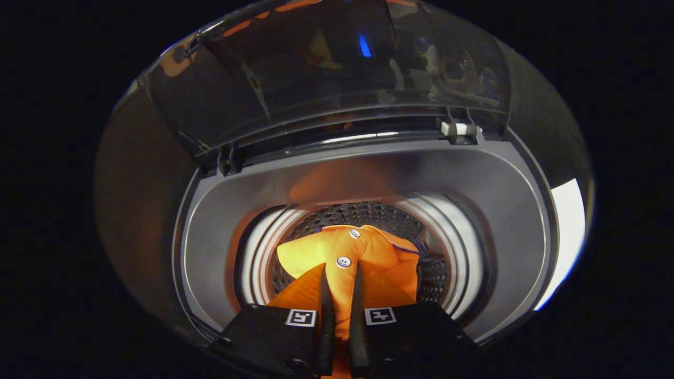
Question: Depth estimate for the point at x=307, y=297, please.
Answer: Around 8.8 centimeters.

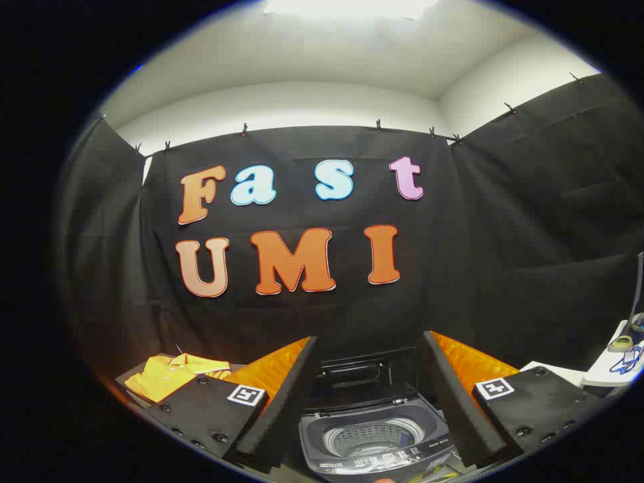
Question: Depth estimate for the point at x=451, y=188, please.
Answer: Around 109.4 centimeters.

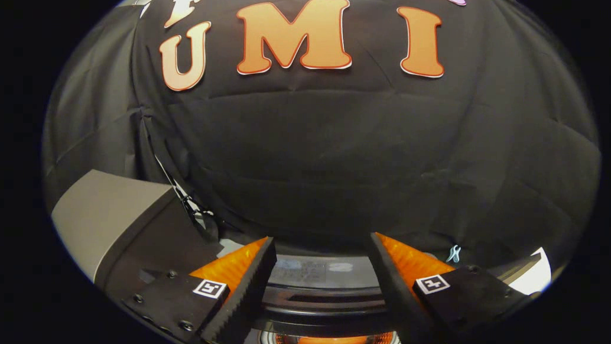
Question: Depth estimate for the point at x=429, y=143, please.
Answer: Around 54.4 centimeters.

